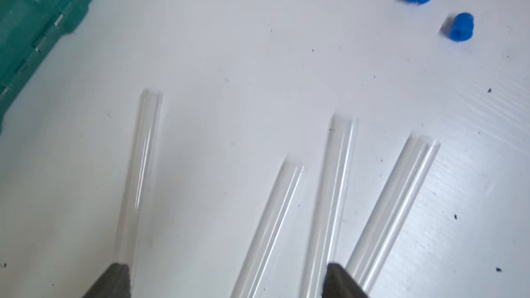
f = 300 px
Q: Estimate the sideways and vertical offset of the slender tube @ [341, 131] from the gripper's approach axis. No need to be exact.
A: You'd move 9 centimetres to the right and 4 centimetres down.
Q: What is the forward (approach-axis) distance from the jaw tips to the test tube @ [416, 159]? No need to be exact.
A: Estimated 13 centimetres.
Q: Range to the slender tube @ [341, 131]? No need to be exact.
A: 24 centimetres.
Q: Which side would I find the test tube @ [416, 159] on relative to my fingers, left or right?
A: Right, no doubt.
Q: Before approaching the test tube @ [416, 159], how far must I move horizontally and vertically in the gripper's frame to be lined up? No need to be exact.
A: To line the gripper up with the test tube @ [416, 159] in its own frame, it should move 15 centimetres to the right and 5 centimetres down.
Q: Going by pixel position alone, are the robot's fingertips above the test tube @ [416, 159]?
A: No.
